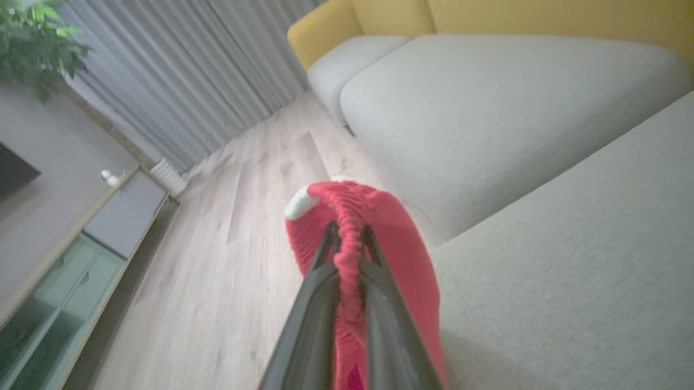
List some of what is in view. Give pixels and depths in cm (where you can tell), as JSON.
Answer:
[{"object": "wooden floor", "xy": [228, 244], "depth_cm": 154.5}, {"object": "leafy plant", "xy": [38, 49]}, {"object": "red garment", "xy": [400, 244]}]

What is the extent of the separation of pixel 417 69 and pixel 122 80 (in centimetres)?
344.5

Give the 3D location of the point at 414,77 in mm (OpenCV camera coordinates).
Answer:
(231, -451, 916)

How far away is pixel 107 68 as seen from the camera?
2721 mm

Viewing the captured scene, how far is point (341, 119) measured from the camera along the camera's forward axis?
1583mm

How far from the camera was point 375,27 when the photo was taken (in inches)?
78.89

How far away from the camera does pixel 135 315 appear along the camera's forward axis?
1511 millimetres

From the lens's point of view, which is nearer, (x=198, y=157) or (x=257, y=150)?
(x=257, y=150)

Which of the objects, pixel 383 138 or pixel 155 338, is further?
pixel 155 338

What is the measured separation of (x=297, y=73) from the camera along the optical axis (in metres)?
3.20

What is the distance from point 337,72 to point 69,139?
243.3 cm

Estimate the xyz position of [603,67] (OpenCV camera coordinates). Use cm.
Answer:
(53.2, -29.1, 52.3)

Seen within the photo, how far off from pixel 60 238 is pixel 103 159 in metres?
0.97

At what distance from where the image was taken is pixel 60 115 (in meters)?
2.19

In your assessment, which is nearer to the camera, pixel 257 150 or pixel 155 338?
pixel 155 338

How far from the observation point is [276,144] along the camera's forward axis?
237.6cm

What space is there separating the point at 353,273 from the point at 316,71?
217.6cm

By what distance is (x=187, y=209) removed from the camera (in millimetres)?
2373
